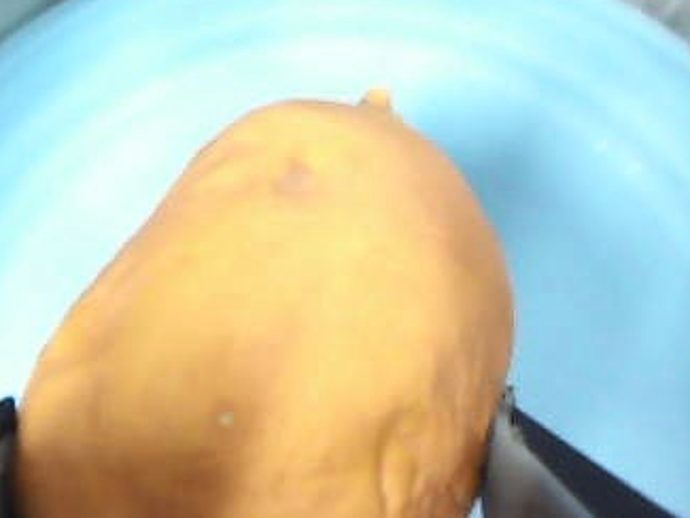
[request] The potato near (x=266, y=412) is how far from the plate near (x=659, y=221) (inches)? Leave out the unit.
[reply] 5.0
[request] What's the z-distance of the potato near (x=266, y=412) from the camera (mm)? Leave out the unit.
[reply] 99
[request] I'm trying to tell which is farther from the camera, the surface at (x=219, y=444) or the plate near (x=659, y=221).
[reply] plate near (x=659, y=221)
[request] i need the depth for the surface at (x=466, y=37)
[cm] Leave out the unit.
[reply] 20.8
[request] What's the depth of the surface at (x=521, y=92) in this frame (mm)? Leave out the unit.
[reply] 208
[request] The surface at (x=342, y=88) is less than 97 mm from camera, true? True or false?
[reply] False
